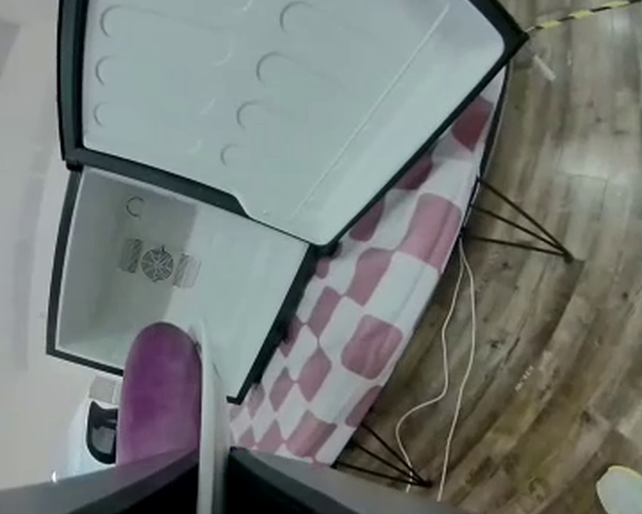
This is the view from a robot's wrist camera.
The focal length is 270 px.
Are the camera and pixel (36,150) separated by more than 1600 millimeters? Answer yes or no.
yes
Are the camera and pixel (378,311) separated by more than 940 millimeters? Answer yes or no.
no
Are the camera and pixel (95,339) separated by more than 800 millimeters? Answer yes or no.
no
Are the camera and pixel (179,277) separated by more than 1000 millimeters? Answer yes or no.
no
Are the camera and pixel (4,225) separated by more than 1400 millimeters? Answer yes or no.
yes
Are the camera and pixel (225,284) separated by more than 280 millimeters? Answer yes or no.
yes
